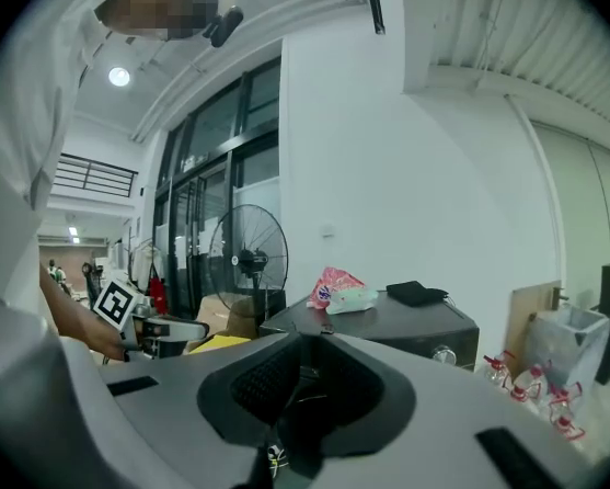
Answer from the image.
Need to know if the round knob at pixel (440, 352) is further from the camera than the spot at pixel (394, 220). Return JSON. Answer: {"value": false}
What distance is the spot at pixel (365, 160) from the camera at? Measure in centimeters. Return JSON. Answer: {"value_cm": 110.2}
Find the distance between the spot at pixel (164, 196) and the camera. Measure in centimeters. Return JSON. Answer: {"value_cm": 287.3}
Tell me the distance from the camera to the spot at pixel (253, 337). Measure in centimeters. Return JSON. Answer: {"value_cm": 152.4}
